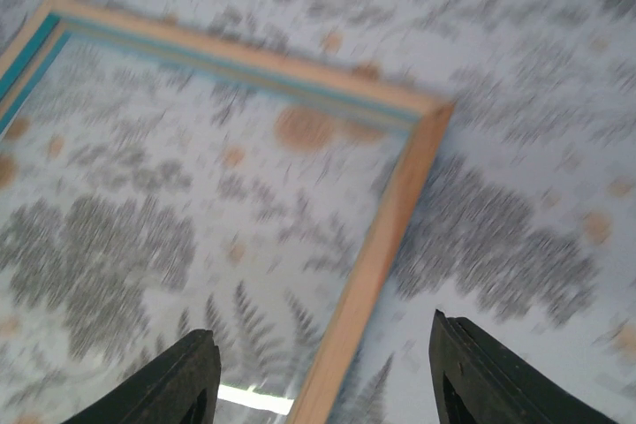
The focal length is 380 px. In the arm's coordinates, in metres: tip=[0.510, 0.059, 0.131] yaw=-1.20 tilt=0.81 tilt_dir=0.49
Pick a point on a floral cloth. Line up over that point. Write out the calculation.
Floral cloth: pixel (544, 252)
Going straight down, the gripper lands at: (352, 354)
Gap right in the picture ≈ 0.105 m
Gap up in the picture ≈ 0.052 m
Picture right, in the arm's axes = (cos(yaw), sin(yaw)) = (cos(-1.20), sin(-1.20)) = (0.362, -0.932)
Picture up, in the arm's axes = (-sin(yaw), cos(yaw)) = (0.932, 0.362)
Move = gap right * picture right + gap up * picture up = 0.105 * (0.362, -0.932) + 0.052 * (0.932, 0.362) = (0.086, -0.079) m
Target = tip + move = (0.510, 0.059) + (0.086, -0.079) = (0.596, -0.020) m
Length of the move = sqrt(0.086^2 + (-0.079)^2) = 0.117 m
Already lined up (within 0.02 m)? 0.117 >= 0.02, so no
